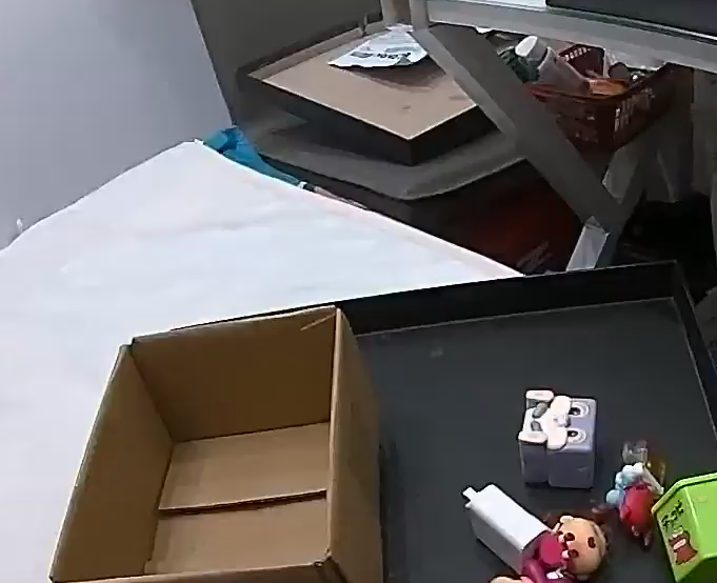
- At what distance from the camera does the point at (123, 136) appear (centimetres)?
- 192.7 cm
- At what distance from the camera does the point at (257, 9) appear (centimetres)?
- 115.0 cm
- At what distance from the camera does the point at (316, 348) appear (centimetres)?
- 51.0 cm
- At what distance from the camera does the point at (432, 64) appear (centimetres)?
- 110.9 cm
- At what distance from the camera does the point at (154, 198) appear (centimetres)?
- 95.3 cm
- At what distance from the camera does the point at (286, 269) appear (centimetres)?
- 73.6 cm
